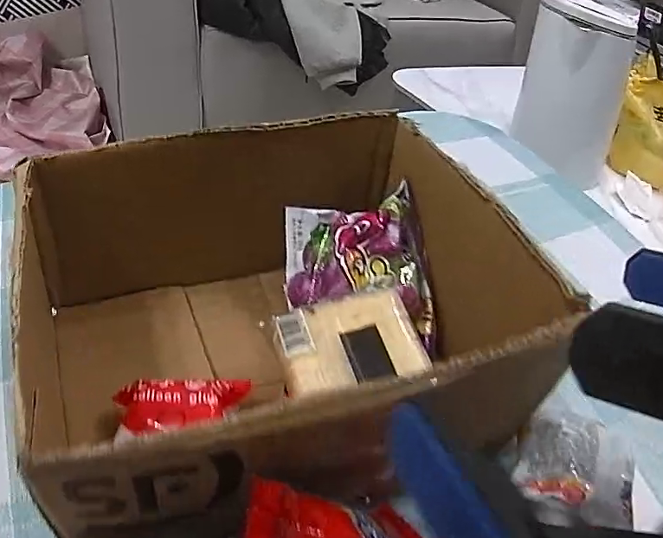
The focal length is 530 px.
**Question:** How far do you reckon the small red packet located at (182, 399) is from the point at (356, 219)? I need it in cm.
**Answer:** 14.8 centimeters

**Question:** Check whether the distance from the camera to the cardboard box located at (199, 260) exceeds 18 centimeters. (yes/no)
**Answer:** yes

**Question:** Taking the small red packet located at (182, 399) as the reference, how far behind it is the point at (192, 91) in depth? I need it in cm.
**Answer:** 107.7 centimeters

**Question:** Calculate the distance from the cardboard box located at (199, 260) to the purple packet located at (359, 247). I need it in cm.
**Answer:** 11.0 centimeters

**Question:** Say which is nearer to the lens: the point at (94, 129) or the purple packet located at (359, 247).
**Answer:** the purple packet located at (359, 247)

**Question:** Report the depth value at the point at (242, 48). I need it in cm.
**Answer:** 130.1 centimeters

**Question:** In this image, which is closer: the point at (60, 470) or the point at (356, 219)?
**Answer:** the point at (60, 470)

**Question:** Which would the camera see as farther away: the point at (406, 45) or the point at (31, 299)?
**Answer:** the point at (406, 45)

